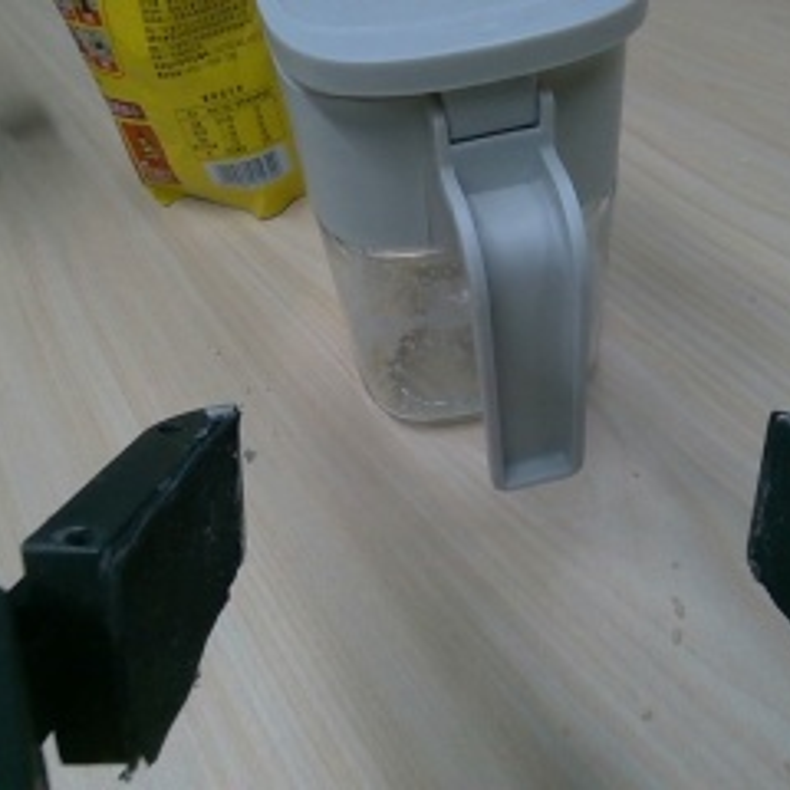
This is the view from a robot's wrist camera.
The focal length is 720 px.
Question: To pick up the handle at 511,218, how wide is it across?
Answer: 22 millimetres

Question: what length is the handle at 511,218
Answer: 83 millimetres

